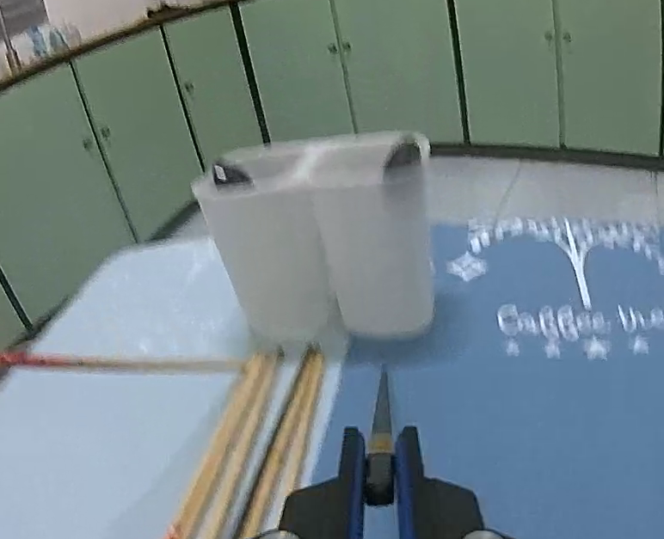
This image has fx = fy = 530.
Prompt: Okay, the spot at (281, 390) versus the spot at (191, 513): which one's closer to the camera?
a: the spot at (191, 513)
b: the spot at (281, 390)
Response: a

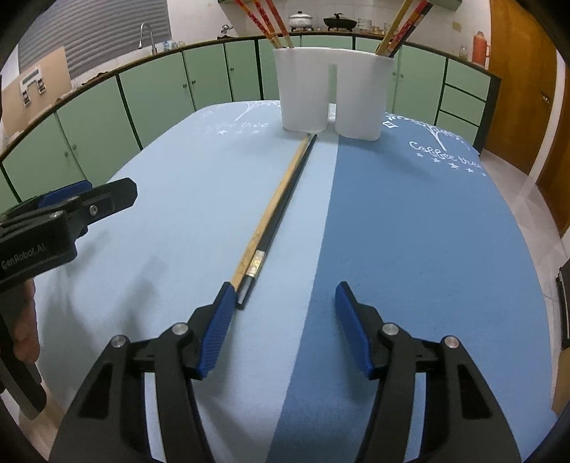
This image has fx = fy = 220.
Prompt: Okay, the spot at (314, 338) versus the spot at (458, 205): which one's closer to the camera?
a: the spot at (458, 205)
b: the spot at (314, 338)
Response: b

